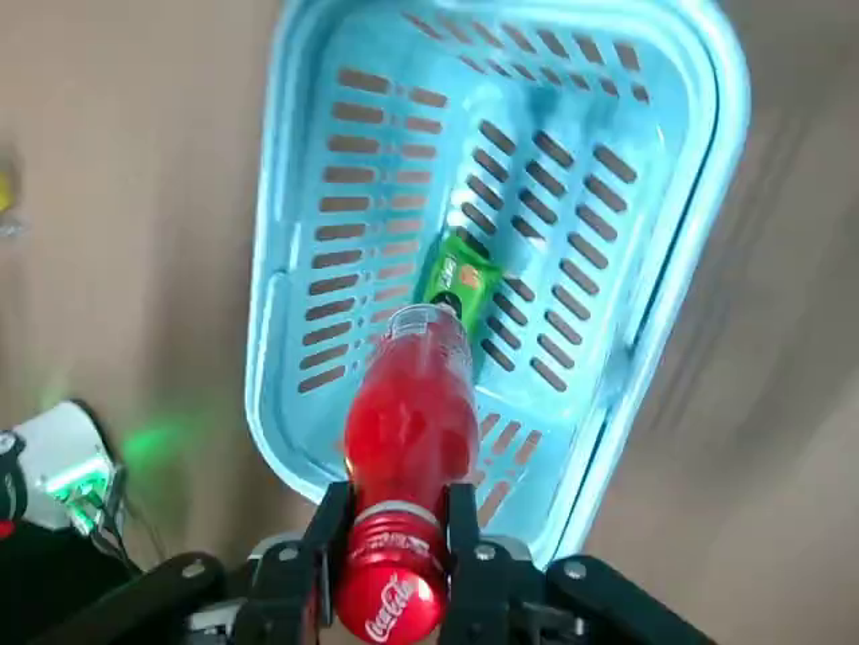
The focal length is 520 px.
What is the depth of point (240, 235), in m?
0.57
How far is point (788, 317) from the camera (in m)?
0.35
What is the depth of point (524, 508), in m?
0.34
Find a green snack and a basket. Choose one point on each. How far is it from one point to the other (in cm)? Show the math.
Green snack: at (463, 278), depth ≈ 42.1 cm
Basket: at (568, 133), depth ≈ 38.4 cm
Offset in the image plane ≈ 12.9 cm
Depth offset = 42.1 - 38.4 = 3.7 cm
Distance = √(offset in the image plane² + depth offset²) = √(12.9² + 3.7²) = 13.4 cm
